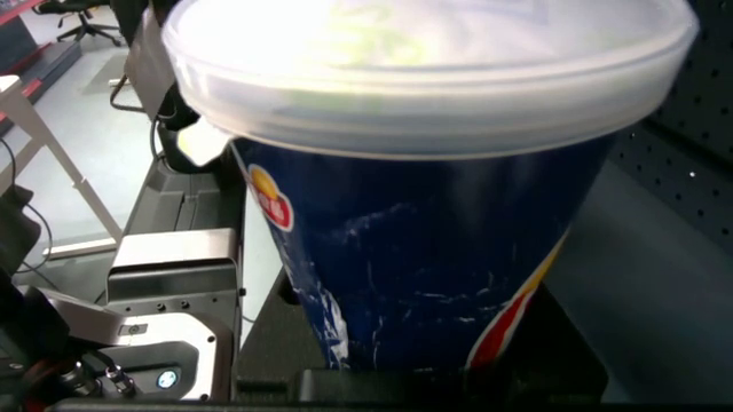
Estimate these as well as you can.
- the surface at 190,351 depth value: 0.383 meters.
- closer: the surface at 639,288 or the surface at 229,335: The surface at 639,288.
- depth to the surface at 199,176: 0.557 meters.
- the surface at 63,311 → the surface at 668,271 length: 0.536 meters.
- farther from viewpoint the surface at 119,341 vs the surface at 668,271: The surface at 119,341.
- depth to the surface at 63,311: 0.355 meters.
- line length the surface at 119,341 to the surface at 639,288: 0.478 meters.
